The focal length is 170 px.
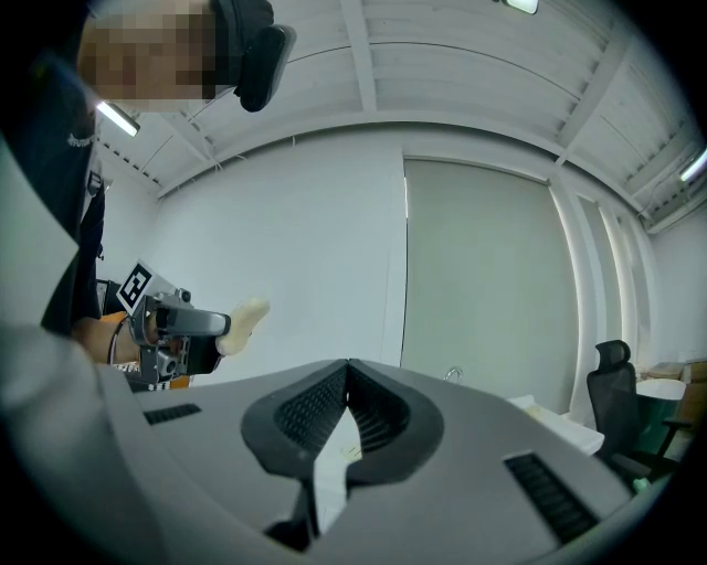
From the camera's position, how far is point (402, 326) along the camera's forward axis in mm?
756

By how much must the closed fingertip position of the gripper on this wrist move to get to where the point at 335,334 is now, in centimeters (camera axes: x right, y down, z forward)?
(-8.4, 21.9, 69.5)

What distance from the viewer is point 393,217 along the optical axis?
0.90 meters

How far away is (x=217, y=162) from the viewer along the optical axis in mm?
1318

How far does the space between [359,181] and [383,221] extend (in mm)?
353

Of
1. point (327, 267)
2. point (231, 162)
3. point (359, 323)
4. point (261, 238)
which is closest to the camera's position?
point (359, 323)

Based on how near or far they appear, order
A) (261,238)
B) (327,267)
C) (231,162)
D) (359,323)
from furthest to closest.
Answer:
(231,162)
(261,238)
(327,267)
(359,323)

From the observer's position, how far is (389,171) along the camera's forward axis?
982mm

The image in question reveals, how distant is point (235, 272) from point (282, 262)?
1.269 feet

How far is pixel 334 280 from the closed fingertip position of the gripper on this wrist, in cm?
76.8

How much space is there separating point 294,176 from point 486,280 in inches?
60.49

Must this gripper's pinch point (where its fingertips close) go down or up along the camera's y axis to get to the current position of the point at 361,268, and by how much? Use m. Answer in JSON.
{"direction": "up", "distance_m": 0.112}

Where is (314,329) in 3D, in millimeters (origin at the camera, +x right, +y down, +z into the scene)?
(-201, 253, 825)

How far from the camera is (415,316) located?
931 mm

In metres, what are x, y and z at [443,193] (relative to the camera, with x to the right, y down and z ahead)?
(0.663, -0.638, 1.065)

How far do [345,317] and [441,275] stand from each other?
0.63 m

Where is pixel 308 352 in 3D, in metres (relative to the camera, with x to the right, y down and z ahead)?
(-0.229, 0.372, 0.801)

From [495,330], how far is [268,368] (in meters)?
1.35

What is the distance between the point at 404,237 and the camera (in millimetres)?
860

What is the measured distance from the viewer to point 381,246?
2.849ft

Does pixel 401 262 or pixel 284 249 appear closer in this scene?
pixel 401 262

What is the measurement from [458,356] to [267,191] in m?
1.75

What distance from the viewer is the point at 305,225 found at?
3.224ft

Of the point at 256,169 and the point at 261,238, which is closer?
the point at 261,238

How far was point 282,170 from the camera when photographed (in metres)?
1.17

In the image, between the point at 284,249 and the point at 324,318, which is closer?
the point at 324,318

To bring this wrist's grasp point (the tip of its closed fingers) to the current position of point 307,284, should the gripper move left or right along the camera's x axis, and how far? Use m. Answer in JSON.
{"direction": "left", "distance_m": 0.243}
